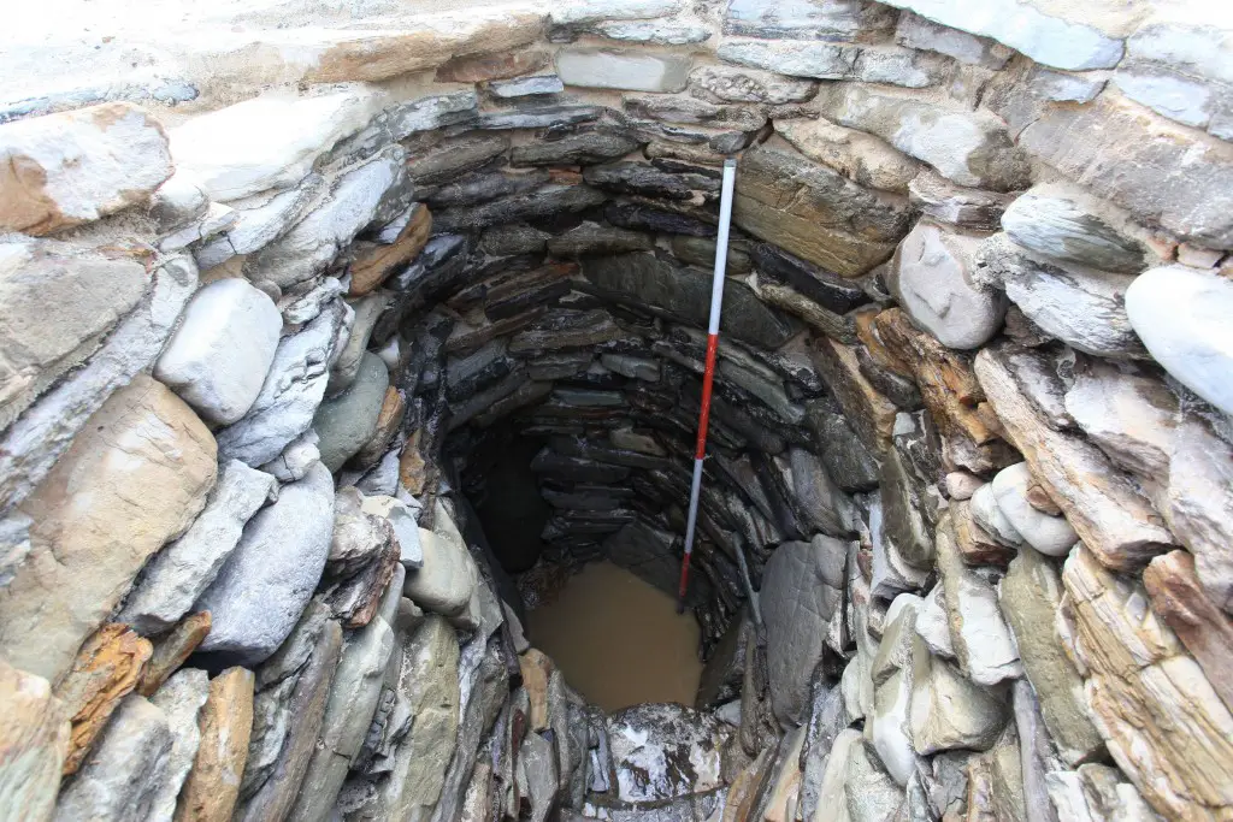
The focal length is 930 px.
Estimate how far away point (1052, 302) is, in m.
1.754
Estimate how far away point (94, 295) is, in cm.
148.9
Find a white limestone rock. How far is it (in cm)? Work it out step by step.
Pixel: (266, 140)
Edge pixels: (177, 166), (379, 105)
Size in the image = √((379 − 177)² + (166 − 105)²) = 211 px
Actual size ≈ 44.6 cm
Depth = focal length × actual size / size in the image = 930 × 44.6 / 211 = 196.6 cm
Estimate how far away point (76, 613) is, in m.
1.451
